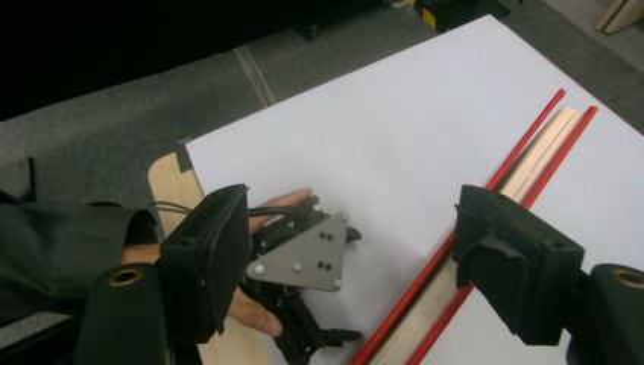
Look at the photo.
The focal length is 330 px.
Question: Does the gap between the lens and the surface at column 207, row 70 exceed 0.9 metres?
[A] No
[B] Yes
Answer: B

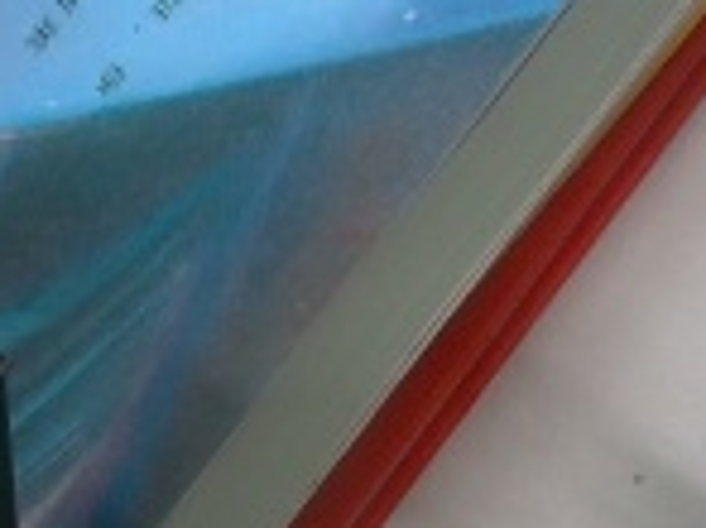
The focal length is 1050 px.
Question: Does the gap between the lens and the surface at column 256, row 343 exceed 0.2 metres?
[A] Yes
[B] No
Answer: B

